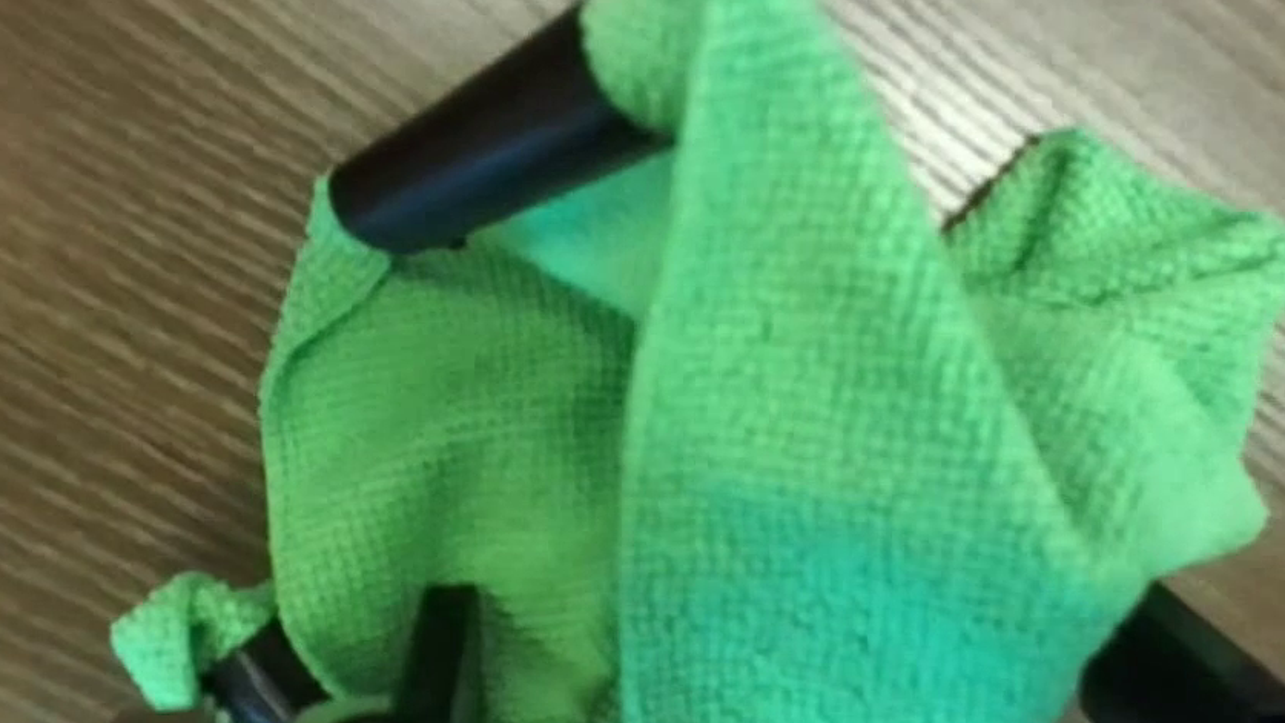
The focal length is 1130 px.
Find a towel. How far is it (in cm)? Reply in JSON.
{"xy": [805, 445], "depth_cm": 12.6}
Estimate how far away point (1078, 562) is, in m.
0.13
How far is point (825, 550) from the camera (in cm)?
13.1
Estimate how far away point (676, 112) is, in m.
0.11
